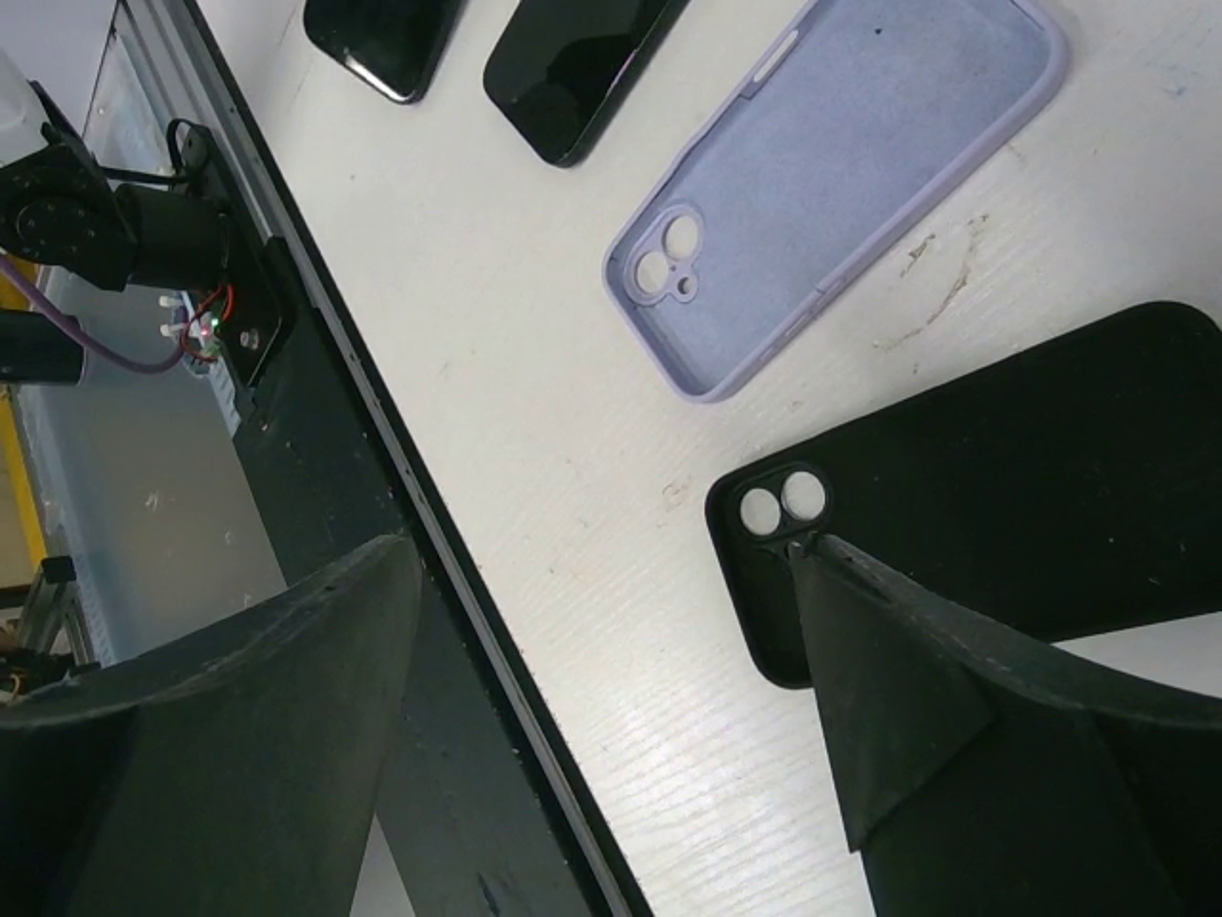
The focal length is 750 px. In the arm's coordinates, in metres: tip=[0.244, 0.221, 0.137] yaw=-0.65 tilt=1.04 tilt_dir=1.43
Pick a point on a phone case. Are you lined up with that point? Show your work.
Phone case: at (881, 100)
Spot straight below the gripper: (838, 511)
Gap right in the picture: about 0.013 m
Gap up in the picture: about 0.127 m
Picture right, in the arm's axes = (cos(yaw), sin(yaw)) = (cos(-0.65), sin(-0.65)) = (0.796, -0.605)
Picture up, in the arm's axes = (-sin(yaw), cos(yaw)) = (0.605, 0.796)
Move = gap right * picture right + gap up * picture up = 0.013 * (0.796, -0.605) + 0.127 * (0.605, 0.796) = (0.087, 0.093) m
Target = tip + move = (0.244, 0.221) + (0.087, 0.093) = (0.331, 0.314) m
Distance to move = sqrt(0.087^2 + 0.093^2) = 0.127 m
Lined up (within 0.02 m)? 0.127 >= 0.02, so no
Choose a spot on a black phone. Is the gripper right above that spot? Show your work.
Black phone: at (566, 62)
Spot straight below the gripper: (838, 511)
Gap right in the picture: about -0.112 m
Gap up in the picture: about 0.175 m
Picture right, in the arm's axes = (cos(yaw), sin(yaw)) = (cos(-0.65), sin(-0.65)) = (0.796, -0.605)
Picture up, in the arm's axes = (-sin(yaw), cos(yaw)) = (0.605, 0.796)
Move = gap right * picture right + gap up * picture up = -0.112 * (0.796, -0.605) + 0.175 * (0.605, 0.796) = (0.017, 0.207) m
Target = tip + move = (0.244, 0.221) + (0.017, 0.207) = (0.261, 0.428) m
Distance to move = sqrt(0.017^2 + 0.207^2) = 0.208 m
Lined up (within 0.02 m)? 0.208 >= 0.02, so no
